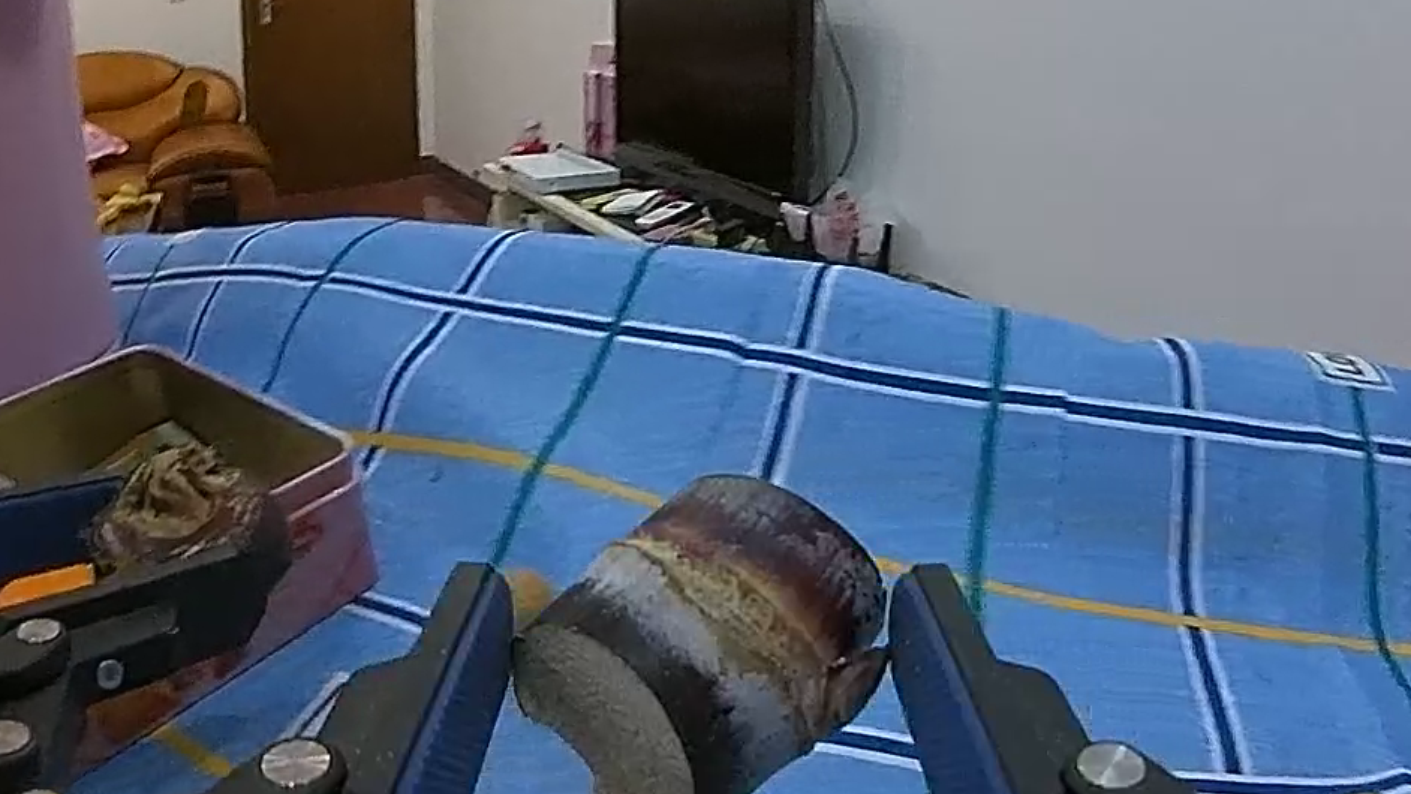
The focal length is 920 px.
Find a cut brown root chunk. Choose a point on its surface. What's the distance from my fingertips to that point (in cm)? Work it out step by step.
Where the fingertips would meet: pixel (704, 602), depth: about 12.9 cm
Cut brown root chunk: pixel (709, 671), depth: about 10.3 cm
Ahead = object depth - fingertip depth = 10.3 - 12.9 = -2.6 cm
Right of the fingertips: about 0.0 cm
Down from the fingertips: about 0.1 cm
Straight-line distance = sqrt(ahead^2 + right^2 + down^2) = sqrt((-2.6)^2 + 0.0^2 + 0.1^2) = 2.6 cm
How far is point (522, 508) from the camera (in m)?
0.31
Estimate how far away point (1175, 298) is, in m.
1.25
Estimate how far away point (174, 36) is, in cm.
354.7
